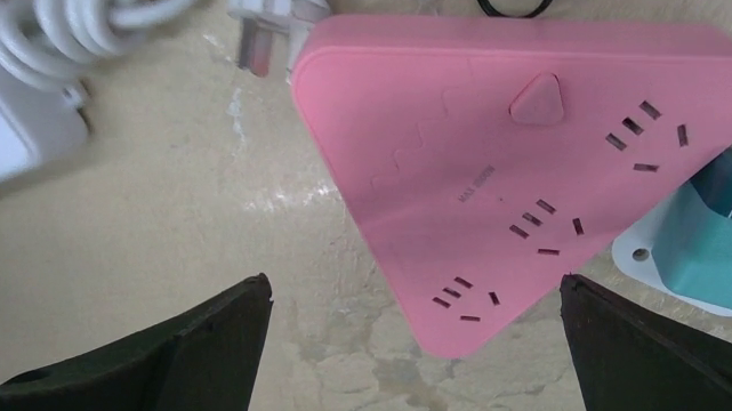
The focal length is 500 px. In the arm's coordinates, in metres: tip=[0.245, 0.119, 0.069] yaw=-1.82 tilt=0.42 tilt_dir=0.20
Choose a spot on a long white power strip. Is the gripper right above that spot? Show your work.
Long white power strip: at (15, 49)
Going straight down, the gripper lands at: (429, 250)
Offset right in the picture ≈ -0.147 m
Offset up in the picture ≈ 0.062 m
Picture right, in the arm's axes = (cos(yaw), sin(yaw)) = (cos(-1.82), sin(-1.82)) = (-0.247, -0.969)
Picture up, in the arm's axes = (-sin(yaw), cos(yaw)) = (0.969, -0.247)
Move = offset right * picture right + offset up * picture up = -0.147 * (-0.247, -0.969) + 0.062 * (0.969, -0.247) = (0.096, 0.127) m
New position = tip + move = (0.245, 0.119) + (0.096, 0.127) = (0.341, 0.246) m
Length of the move = sqrt(0.096^2 + 0.127^2) = 0.159 m
Lined up (within 0.02 m)? 0.159 >= 0.02, so no
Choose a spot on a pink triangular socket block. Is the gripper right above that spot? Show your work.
Pink triangular socket block: at (536, 106)
Going straight down, the gripper lands at: (429, 250)
Offset right in the picture ≈ 0.030 m
Offset up in the picture ≈ 0.051 m
Picture right, in the arm's axes = (cos(yaw), sin(yaw)) = (cos(-1.82), sin(-1.82)) = (-0.247, -0.969)
Picture up, in the arm's axes = (-sin(yaw), cos(yaw)) = (0.969, -0.247)
Move = offset right * picture right + offset up * picture up = 0.030 * (-0.247, -0.969) + 0.051 * (0.969, -0.247) = (0.042, -0.042) m
New position = tip + move = (0.245, 0.119) + (0.042, -0.042) = (0.287, 0.077) m
Length of the move = sqrt(0.042^2 + (-0.042)^2) = 0.059 m
Lined up (within 0.02 m)? 0.059 >= 0.02, so no
